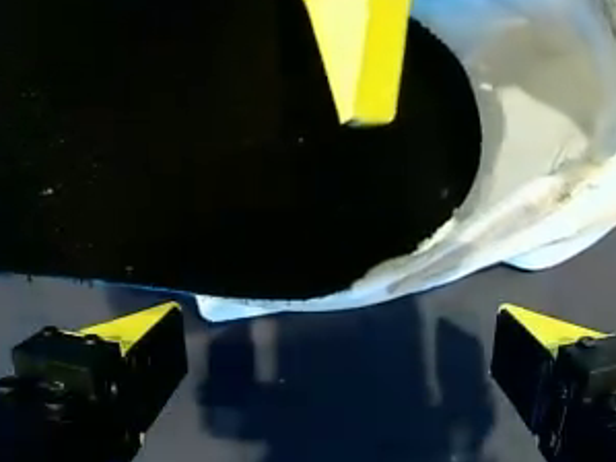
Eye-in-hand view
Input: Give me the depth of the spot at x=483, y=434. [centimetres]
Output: 18.2 cm
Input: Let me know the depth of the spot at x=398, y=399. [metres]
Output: 0.189 m
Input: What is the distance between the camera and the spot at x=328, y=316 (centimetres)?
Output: 19.7 cm
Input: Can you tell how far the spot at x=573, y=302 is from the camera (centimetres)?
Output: 18.5 cm
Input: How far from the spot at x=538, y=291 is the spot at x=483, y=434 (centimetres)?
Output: 7.5 cm
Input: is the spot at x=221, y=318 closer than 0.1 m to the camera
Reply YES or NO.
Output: NO
